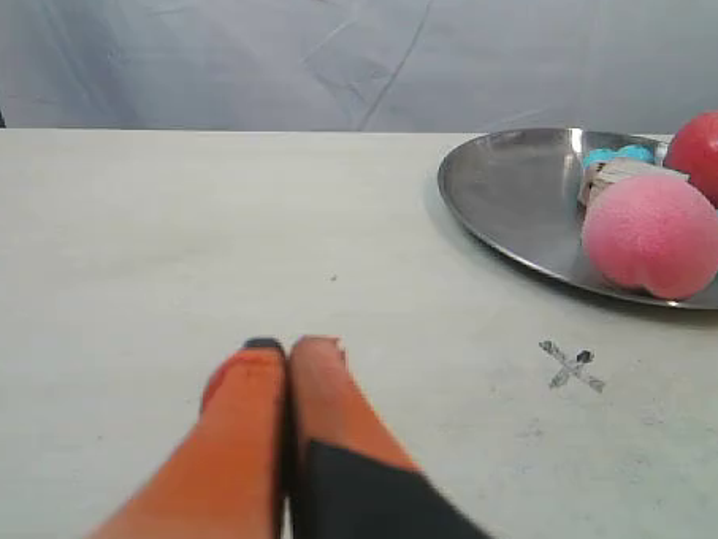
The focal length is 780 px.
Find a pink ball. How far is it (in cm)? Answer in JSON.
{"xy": [653, 235], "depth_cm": 45.3}
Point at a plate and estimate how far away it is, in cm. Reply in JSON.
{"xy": [509, 184], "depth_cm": 62.0}
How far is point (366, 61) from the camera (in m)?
0.835
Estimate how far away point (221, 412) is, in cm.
9.2
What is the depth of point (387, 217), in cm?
56.6
